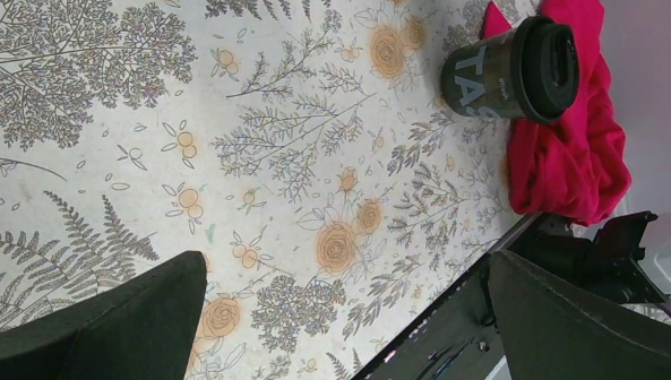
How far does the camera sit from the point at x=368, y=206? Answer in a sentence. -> The camera sees the point at x=368, y=206 at a depth of 0.409 m.
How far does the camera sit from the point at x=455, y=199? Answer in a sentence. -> The camera sees the point at x=455, y=199 at a depth of 0.485 m.
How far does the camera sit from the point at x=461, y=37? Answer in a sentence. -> The camera sees the point at x=461, y=37 at a depth of 0.484 m.
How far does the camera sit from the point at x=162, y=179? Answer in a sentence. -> The camera sees the point at x=162, y=179 at a depth of 0.300 m.
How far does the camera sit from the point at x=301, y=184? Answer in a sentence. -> The camera sees the point at x=301, y=184 at a depth of 0.365 m.
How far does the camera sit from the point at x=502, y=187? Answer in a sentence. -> The camera sees the point at x=502, y=187 at a depth of 0.541 m.
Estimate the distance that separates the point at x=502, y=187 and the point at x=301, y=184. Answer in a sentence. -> distance from the point at x=502, y=187 to the point at x=301, y=184 is roughly 0.277 m
